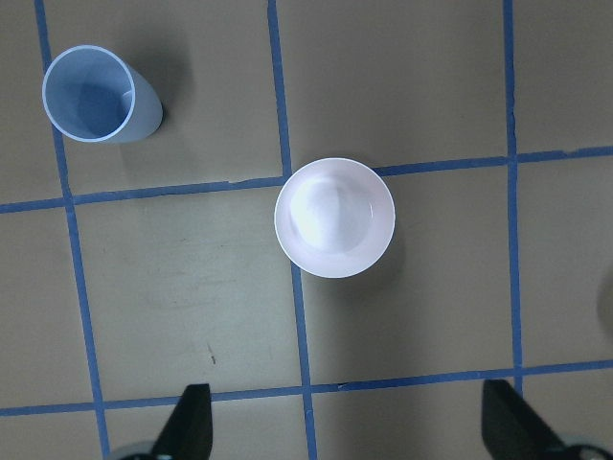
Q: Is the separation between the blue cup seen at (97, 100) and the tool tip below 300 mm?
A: No.
